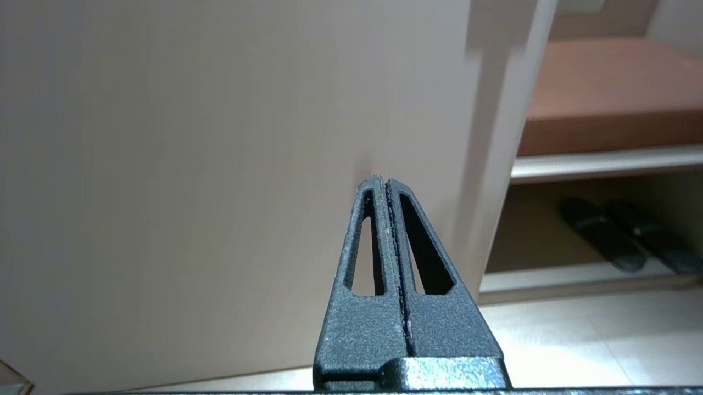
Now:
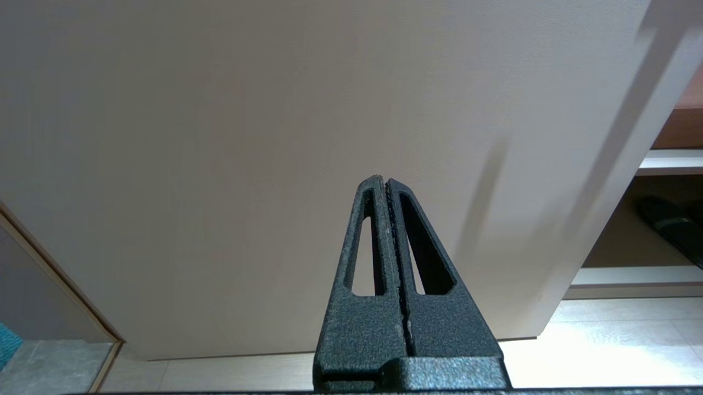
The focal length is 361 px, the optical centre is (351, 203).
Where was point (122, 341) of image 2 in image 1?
[30, 382]
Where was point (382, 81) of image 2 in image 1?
[226, 109]
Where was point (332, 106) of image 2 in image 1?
[182, 135]
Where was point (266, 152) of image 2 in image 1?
[127, 183]
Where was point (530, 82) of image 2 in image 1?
[375, 102]
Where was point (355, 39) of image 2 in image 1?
[187, 70]
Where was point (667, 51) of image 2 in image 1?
[498, 68]
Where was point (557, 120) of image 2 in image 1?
[414, 137]
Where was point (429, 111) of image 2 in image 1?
[282, 135]
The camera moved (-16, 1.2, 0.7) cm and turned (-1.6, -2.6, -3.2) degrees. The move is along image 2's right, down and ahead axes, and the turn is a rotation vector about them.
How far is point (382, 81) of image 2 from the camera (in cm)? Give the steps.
Match in image 1: (226, 109)
Lens distortion: small
Without the rotation = (226, 109) rotated by (1.6, 2.6, 3.2) degrees = (249, 93)
Disparity in x = 249 − 382 = -133 px
Pixels from centre = 249 − 351 = -102 px
Depth = (focal length × move right − pixels from centre × move ahead) ÷ disparity = (361 × (-16) − (-102) × 0.7) ÷ (-133) = (-5776 − (-71.4)) ÷ (-133) = -5704.6 ÷ (-133) = 42.9 cm
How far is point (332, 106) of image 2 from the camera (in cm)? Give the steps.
Match in image 1: (182, 135)
Lens distortion: small
Without the rotation = (182, 135) rotated by (1.6, 2.6, 3.2) degrees = (205, 117)
Disparity in x = 205 − 332 = -127 px
Pixels from centre = 205 − 351 = -146 px
Depth = (focal length × move right − pixels from centre × move ahead) ÷ disparity = (361 × (-16) − (-146) × 0.7) ÷ (-127) = (-5776 − (-102.2)) ÷ (-127) = -5673.8 ÷ (-127) = 44.7 cm
